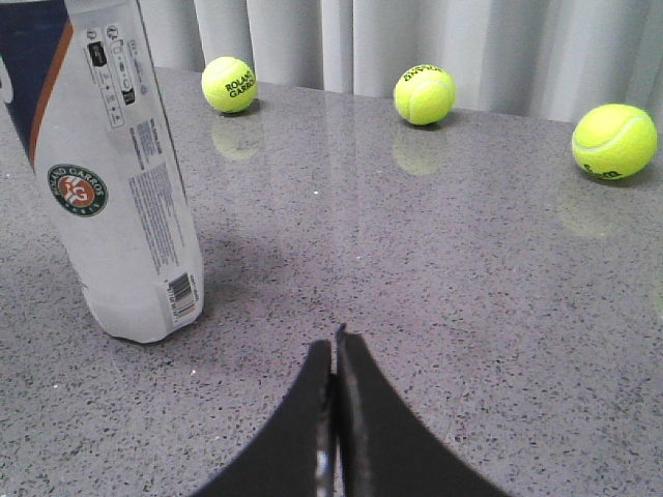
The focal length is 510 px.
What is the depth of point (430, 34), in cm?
64.0
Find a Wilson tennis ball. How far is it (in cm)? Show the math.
Pixel: (229, 83)
Opposite edges: (201, 84), (256, 84)
Size in the image = 256 − 201 = 55 px
Real size ≈ 6.8 cm
Depth = focal length × real size ÷ size in the image = 510 × 6.8 ÷ 55 = 63.1 cm
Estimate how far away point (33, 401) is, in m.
0.29
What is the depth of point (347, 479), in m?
0.09
